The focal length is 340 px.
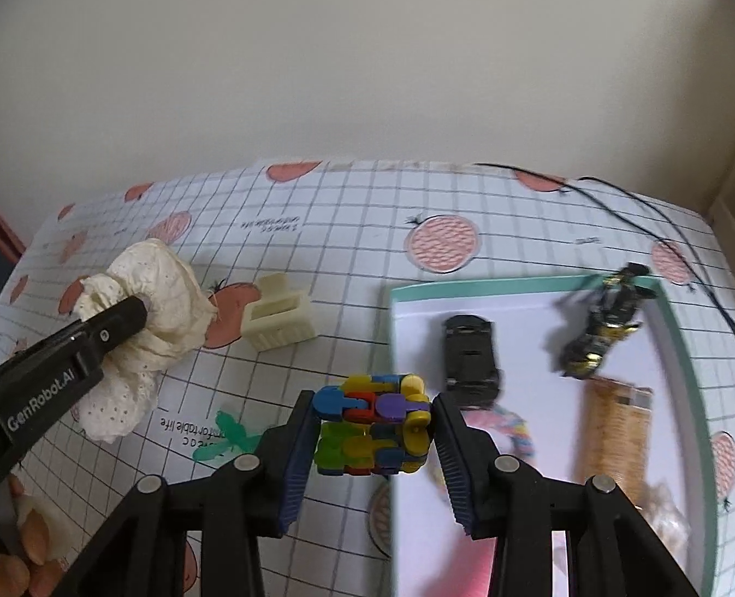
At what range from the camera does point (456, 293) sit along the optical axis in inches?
9.06

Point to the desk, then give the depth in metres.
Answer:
(345, 232), 0.307 metres

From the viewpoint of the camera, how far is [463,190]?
1.056 ft

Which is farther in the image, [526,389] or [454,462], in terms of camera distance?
[526,389]

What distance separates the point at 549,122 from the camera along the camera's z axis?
1.105ft

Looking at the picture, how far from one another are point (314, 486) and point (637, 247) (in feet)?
1.183

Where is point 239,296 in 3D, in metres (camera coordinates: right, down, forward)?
(-0.112, -0.002, 0.282)

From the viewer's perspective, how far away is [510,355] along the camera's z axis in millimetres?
217

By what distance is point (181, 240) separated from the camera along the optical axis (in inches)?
13.45

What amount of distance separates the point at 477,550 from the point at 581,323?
0.588 feet

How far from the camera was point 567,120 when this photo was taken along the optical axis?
326mm

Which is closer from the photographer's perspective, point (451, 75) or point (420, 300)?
point (420, 300)

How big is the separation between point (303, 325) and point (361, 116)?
0.305 m

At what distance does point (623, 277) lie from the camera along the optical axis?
0.190 meters

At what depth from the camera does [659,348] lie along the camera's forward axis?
196 mm

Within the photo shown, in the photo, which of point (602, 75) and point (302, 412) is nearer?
point (302, 412)

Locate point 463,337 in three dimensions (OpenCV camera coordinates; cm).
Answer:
(6.0, 2.4, 20.4)

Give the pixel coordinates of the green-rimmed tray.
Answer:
(686, 364)

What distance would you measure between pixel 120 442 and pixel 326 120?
0.439 meters

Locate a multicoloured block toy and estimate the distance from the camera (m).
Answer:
[372, 426], 0.102 m
